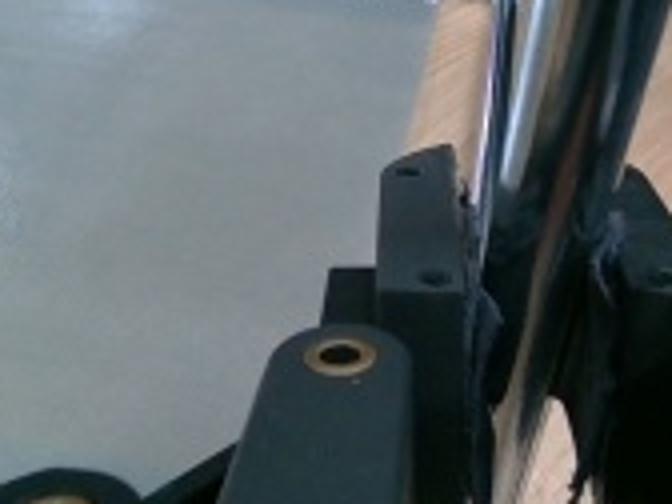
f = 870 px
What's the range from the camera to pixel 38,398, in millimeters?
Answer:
Its depth is about 185 mm.
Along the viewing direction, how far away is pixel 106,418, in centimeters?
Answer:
18.2 cm.
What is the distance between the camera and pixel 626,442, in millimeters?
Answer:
Its depth is about 83 mm.
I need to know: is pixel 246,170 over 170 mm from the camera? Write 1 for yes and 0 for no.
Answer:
1
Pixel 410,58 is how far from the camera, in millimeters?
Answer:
Its depth is about 291 mm.
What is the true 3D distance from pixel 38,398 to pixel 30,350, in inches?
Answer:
Straight line: 0.5 in.
